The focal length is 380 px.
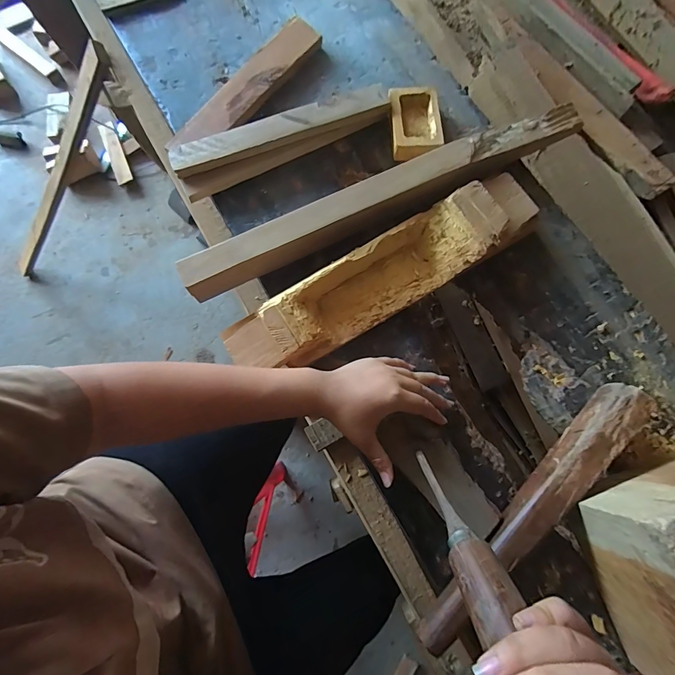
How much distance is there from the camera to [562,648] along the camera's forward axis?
0.18 m

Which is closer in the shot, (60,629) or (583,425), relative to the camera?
(60,629)

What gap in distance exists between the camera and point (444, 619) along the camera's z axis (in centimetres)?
35.9

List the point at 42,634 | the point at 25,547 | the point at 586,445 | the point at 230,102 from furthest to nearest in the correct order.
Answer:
the point at 230,102, the point at 586,445, the point at 25,547, the point at 42,634

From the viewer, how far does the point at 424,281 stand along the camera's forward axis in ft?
1.53

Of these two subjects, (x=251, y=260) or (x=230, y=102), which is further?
(x=230, y=102)

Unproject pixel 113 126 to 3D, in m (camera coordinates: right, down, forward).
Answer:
(-0.753, -0.708, 1.278)

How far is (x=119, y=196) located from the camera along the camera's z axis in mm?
1273

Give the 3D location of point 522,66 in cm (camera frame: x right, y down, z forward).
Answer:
(38.4, -56.2, 79.0)

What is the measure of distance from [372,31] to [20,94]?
4.780 ft

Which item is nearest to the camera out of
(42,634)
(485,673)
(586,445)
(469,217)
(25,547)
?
(485,673)

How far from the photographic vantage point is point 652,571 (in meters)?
0.30

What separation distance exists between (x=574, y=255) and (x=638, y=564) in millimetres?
344

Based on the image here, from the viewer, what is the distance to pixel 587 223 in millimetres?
792

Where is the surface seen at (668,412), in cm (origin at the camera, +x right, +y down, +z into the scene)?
(38.1, 8.6, 43.7)

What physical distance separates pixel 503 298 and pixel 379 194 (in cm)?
20.2

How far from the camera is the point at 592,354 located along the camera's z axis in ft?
1.49

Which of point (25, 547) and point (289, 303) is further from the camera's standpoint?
point (289, 303)

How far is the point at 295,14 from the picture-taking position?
58.2 cm

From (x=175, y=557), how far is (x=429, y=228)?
464 millimetres

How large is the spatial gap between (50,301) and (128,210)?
37.7 cm

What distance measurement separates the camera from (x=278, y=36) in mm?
548

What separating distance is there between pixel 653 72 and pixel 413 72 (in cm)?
72.9
